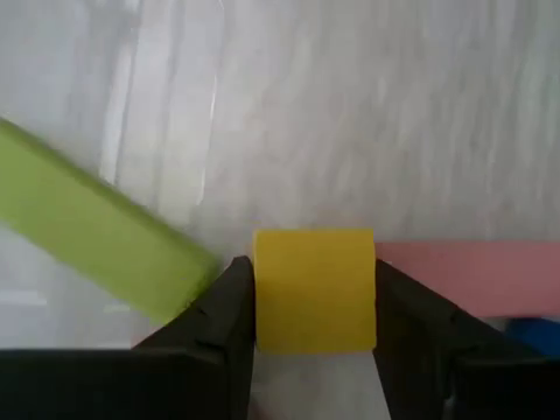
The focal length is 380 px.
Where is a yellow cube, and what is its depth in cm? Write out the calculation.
Position in the image: (314, 289)
Edge pixels: (313, 230), (315, 353)
Size in pixels = √((315 - 313)² + (353 - 230)²) = 123 px
Physical size ≈ 2.8 cm
Distance from the camera = focal length · physical size / size in pixels = 380 · 2.8 / 123 = 8.7 cm
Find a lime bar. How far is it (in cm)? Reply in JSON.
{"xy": [82, 222], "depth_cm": 10.6}
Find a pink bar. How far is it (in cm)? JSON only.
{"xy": [477, 278], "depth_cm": 11.0}
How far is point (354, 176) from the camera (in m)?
0.131
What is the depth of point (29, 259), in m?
0.118
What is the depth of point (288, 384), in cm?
12.4
